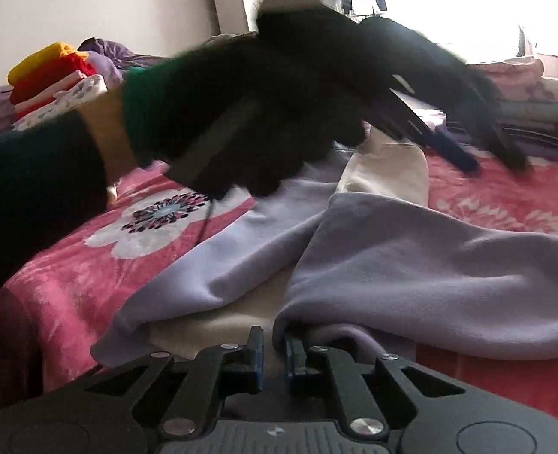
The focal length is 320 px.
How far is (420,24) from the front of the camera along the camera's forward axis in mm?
2733

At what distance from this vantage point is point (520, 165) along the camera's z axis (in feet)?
0.445

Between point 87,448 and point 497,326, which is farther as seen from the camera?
point 497,326

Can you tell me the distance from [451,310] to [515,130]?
514 millimetres

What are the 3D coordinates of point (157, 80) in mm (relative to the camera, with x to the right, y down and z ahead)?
(-76, -94, 176)

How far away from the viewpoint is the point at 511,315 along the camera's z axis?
0.420 ft

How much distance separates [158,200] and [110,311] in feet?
0.940

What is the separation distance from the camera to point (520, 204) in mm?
279

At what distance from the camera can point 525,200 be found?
0.937ft

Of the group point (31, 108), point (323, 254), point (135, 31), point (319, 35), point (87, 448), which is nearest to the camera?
point (87, 448)

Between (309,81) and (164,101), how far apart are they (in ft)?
0.290

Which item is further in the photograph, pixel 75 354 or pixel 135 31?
pixel 135 31

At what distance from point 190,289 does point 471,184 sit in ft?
1.139

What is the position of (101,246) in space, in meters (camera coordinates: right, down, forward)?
(-0.233, 0.021, 0.373)

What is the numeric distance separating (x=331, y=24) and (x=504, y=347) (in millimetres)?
187

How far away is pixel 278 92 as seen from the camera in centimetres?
16.8

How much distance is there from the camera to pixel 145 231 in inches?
15.19

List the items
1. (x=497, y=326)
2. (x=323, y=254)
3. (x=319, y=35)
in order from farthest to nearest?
1. (x=323, y=254)
2. (x=319, y=35)
3. (x=497, y=326)

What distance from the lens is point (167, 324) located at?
0.169 metres

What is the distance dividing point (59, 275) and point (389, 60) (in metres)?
0.381

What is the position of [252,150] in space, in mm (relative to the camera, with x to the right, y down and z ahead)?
(-15, -45, 183)

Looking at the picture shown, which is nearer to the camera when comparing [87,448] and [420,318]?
[87,448]

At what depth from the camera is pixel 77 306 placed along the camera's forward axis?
24.9cm
